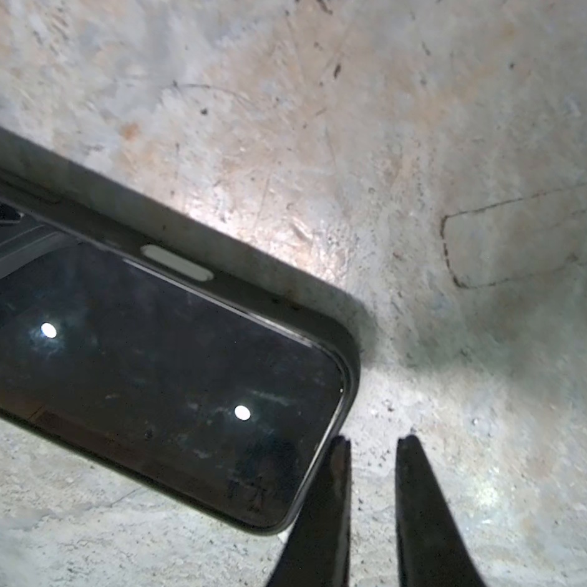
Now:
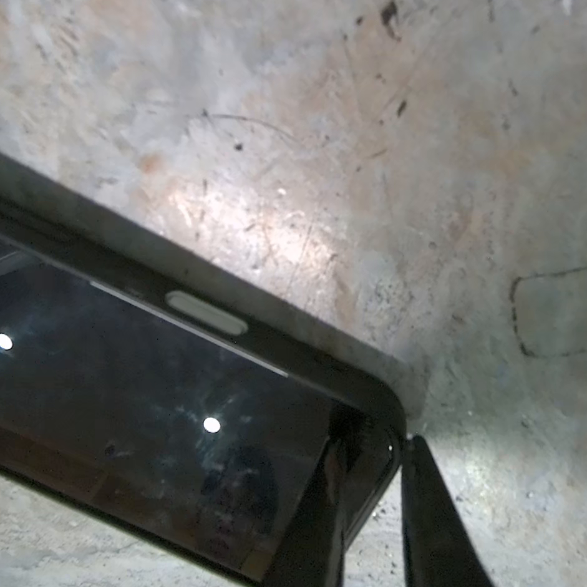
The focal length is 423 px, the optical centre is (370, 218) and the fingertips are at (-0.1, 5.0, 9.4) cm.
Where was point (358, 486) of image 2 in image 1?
[317, 419]
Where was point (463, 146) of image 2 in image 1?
[389, 101]
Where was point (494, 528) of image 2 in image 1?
[447, 457]
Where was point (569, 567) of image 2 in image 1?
[516, 491]
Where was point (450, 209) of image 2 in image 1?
[384, 157]
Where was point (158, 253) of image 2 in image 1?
[139, 210]
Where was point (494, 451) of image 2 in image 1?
[440, 380]
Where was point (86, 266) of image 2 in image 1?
[69, 222]
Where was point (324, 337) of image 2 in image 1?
[285, 281]
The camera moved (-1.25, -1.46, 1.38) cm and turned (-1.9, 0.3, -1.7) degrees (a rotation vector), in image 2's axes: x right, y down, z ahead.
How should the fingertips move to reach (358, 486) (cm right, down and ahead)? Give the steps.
Match in image 1: (317, 419)
Lens distortion: small
Corrected for the turn = (317, 419) rotated by (1.9, -0.3, 1.7) degrees = (310, 401)
Parallax in y = 401 - 486 = -85 px
Pixels from centre = 401 - 218 = 183 px
Depth = (focal length * move down - pixels from centre * move ahead) / parallax = (423 * (-1.46) - 183 * 1.38) / (-85) = (-617.58 - 252.54) / (-85) = -870.12 / (-85) = 10.2 cm
Right of the camera: about -0.3 cm
Down from the camera: about 6.1 cm
From the fingertips = (right, down, depth) - fingertips = (-0.3, 6.1, 10.2) - (-0.1, 5.0, 9.4) = (-0.2, 1.1, 0.8) cm
Would closing now pinch that exact spot? maybe
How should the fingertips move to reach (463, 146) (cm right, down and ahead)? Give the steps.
Match in image 1: (389, 101)
Lens distortion: small
Corrected for the turn = (389, 101) rotated by (1.9, -0.3, 1.7) degrees = (391, 86)
Parallax in x = 391 - 463 = -72 px
Pixels from centre = 391 - 370 = 21 px
Depth = (focal length * move right - pixels from centre * move ahead) / parallax = (423 * (-1.25) - 21 * 1.38) / (-72) = (-528.75 - 28.98) / (-72) = -557.73 / (-72) = 7.7 cm
Right of the camera = (x - centre x) * depth / focal length = (463 - 370) * 7.7 / 423 = 1.7 cm
Down from the camera = (y - centre y) * depth / focal length = (146 - 218) * 7.7 / 423 = -1.3 cm
From the fingertips = (right, down, depth) - fingertips = (1.7, -1.3, 7.7) - (-0.1, 5.0, 9.4) = (1.8, -6.3, -1.7) cm
Would closing now pinch that exact spot? no
